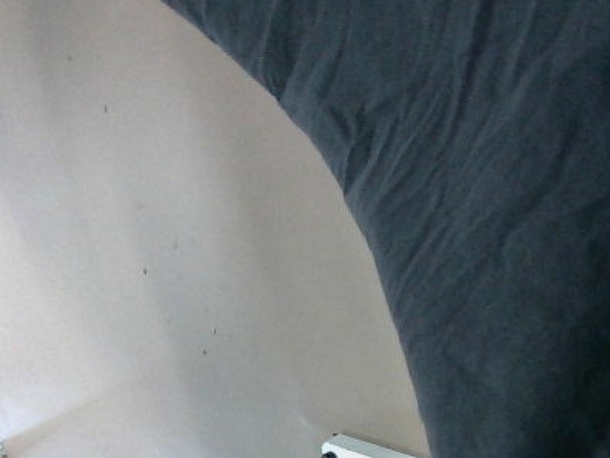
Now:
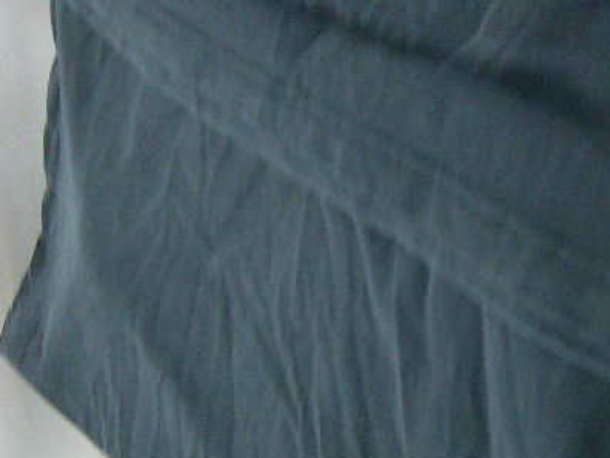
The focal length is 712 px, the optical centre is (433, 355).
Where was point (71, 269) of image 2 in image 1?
out of view
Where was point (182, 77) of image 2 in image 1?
out of view
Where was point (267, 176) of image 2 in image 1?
out of view
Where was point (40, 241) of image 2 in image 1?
out of view
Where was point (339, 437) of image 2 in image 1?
out of view
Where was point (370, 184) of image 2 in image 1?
out of view
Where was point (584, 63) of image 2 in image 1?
out of view
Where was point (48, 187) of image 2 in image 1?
out of view
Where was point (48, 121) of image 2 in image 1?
out of view
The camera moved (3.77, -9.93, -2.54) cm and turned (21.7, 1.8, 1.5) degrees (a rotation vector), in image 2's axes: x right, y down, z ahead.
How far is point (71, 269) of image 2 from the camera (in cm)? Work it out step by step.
Same point in image 1: out of view, so can't triangulate
Estimated depth ≈ 45.2 cm
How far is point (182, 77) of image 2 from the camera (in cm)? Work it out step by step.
Same point in image 1: out of view, so can't triangulate
Estimated depth ≈ 34.7 cm
